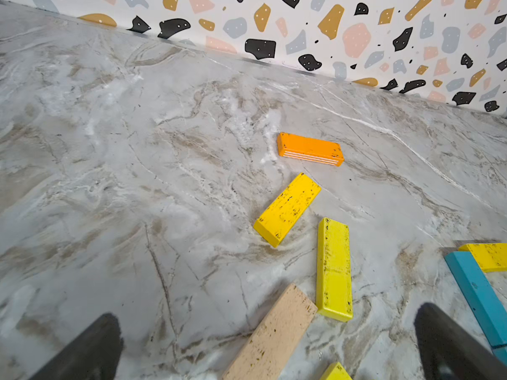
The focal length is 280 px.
I need to point straight at the plain beige wooden plank at (252, 373). How much left/right, how much up/down in centimeters? Answer: Left by 0.4 cm; down by 12.1 cm.
How far past the fingertips, in the pointing direction, is the orange wooden plank at (297, 147) in centimeters? Answer: 26.3 cm.
side-to-side offset of the yellow block at (280, 216) from fingertips
I need it in centimeters. Answer: Right by 2.3 cm.
What's the z-distance of the yellow block at (280, 216) from the camera in centimeters? Answer: 28.1 cm.
If the gripper moves 8 cm in the direction it points, is it still short of the plain beige wooden plank at (252, 373), or not? Answer: No.
